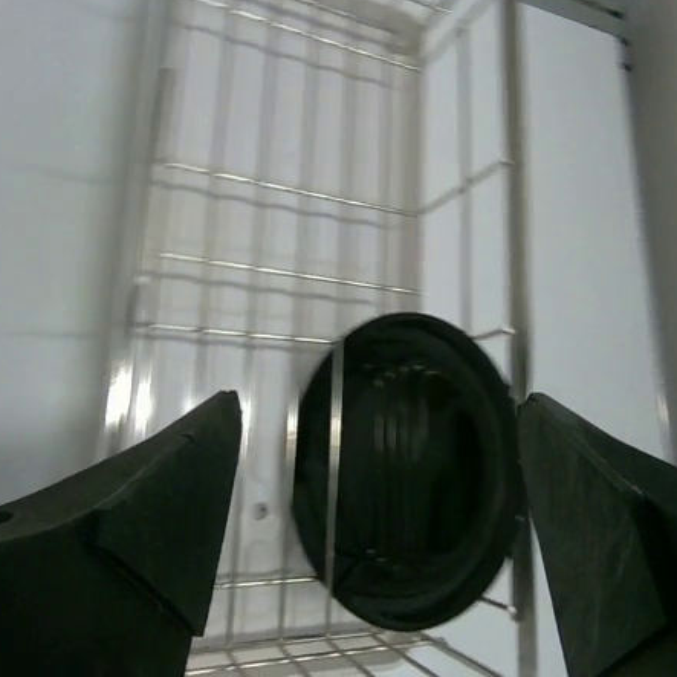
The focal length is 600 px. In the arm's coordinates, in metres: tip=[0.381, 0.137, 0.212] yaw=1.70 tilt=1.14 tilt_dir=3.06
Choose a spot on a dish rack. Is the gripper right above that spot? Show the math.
Dish rack: at (330, 181)
Where the gripper would land: (221, 438)
Offset right in the image ~ 0.062 m
Offset up in the image ~ 0.171 m
Image right, in the arm's axes = (cos(yaw), sin(yaw)) = (cos(1.70), sin(1.70)) = (-0.129, 0.992)
Image up, in the arm's axes = (-sin(yaw), cos(yaw)) = (-0.992, -0.129)
Move = offset right * image right + offset up * image up = 0.062 * (-0.129, 0.992) + 0.171 * (-0.992, -0.129) = (-0.178, 0.039) m
New position = tip + move = (0.381, 0.137) + (-0.178, 0.039) = (0.203, 0.176) m
Distance to move = sqrt((-0.178)**2 + 0.039**2) = 0.182 m
Lined up (within 0.02 m)? 0.182 >= 0.02, so no
